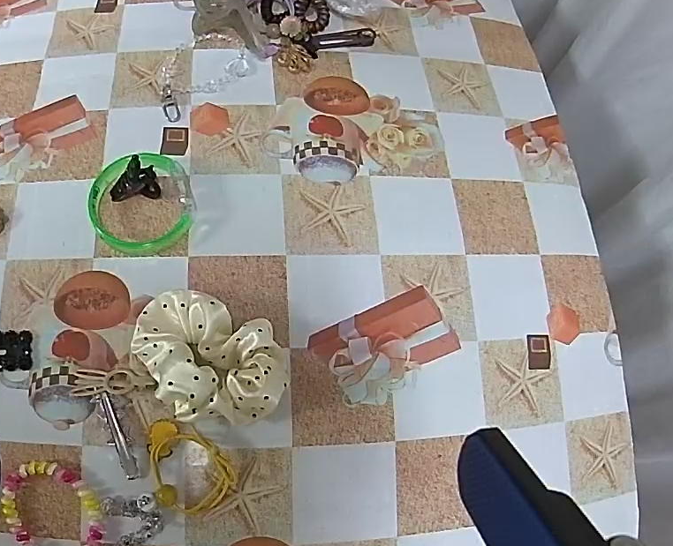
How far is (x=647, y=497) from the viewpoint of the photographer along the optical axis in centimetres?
53.4

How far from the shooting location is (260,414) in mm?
317

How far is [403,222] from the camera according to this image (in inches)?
15.53

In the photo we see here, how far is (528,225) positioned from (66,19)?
43.8 centimetres

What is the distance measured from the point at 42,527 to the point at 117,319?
147 mm

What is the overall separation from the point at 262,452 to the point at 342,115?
0.851ft

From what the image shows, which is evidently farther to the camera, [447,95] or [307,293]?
[447,95]

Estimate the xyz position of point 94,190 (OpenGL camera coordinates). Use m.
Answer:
(-0.168, 0.059, -0.350)

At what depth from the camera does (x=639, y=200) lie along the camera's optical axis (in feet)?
1.87

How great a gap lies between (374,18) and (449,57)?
7.8 cm

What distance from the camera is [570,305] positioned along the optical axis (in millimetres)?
396

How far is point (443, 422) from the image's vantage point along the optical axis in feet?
1.14

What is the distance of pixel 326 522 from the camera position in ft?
1.02

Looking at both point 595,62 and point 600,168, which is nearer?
point 595,62

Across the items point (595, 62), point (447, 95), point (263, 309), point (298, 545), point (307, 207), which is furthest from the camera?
point (595, 62)

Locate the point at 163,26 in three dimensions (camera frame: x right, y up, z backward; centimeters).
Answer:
(-14.3, 21.9, -42.5)

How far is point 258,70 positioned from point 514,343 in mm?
292

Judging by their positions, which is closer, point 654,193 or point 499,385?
point 499,385

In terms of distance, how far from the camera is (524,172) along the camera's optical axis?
1.420 ft

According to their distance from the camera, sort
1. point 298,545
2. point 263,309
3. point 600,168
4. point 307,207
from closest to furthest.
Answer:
point 298,545
point 263,309
point 307,207
point 600,168

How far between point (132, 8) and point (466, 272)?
0.37 metres

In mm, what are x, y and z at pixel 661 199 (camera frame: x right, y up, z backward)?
(377, 82, -537)

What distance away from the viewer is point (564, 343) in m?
0.38
